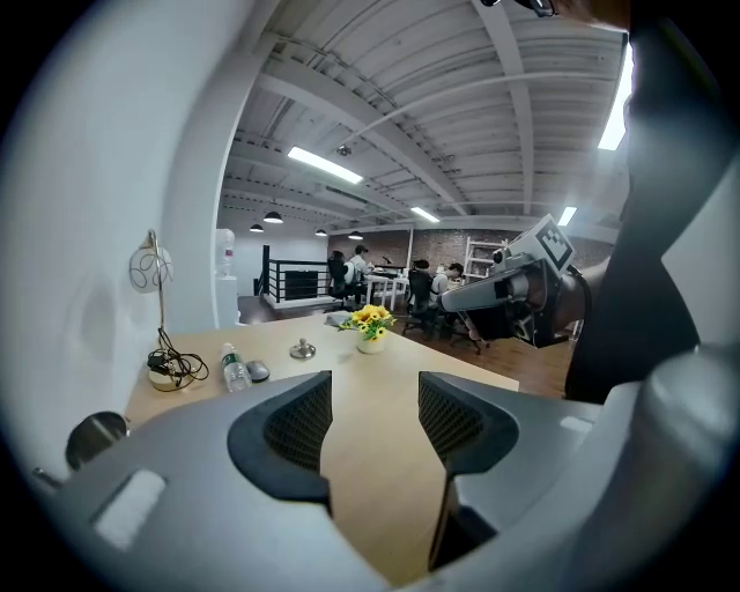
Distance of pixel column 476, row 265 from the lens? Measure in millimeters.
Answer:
Approximately 4385 mm.
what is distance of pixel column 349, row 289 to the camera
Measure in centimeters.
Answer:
Approximately 315.6 cm.
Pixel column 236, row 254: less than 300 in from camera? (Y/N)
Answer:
Y.
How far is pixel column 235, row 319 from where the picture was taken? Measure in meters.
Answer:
Approximately 1.468 m.
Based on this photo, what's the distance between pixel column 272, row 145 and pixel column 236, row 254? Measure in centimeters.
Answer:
Approximately 350.8 cm.
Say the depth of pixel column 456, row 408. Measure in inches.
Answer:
Approximately 2.4 in.
